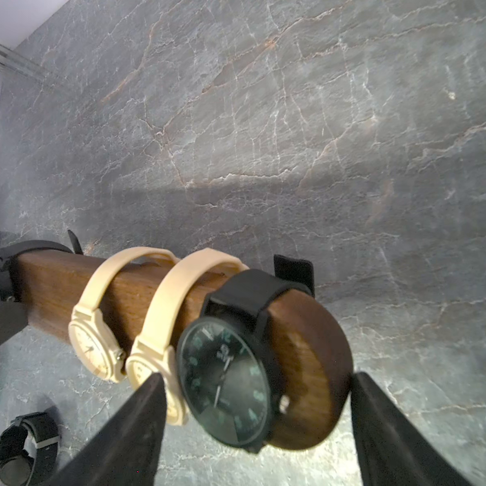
I'd like the distance from the camera to the chunky watch at [151, 357].
A. 15.5 centimetres
B. 10.4 centimetres
B
In gripper terms, how much left/right and up/down until the tool tip points at the black watch at [12, 468]?
A. left: 26.1 centimetres / up: 25.1 centimetres
B. right: 26.1 centimetres / up: 25.1 centimetres
C. left: 26.1 centimetres / down: 25.1 centimetres
D. right: 26.1 centimetres / down: 25.1 centimetres
C
From the wrist camera, does the chunky watch at [151, 357] show up left or right of the gripper?
A. right
B. left
B
How far up or down in the gripper frame must the TCP shift to be aligned with the dark-faced watch at [229, 367]?
Up: 1.8 centimetres
Tell me how much farther the gripper must advance to line up with the black watch at [12, 468].
A. 13.3 centimetres
B. 6.6 centimetres
C. 9.4 centimetres
D. 19.0 centimetres
C
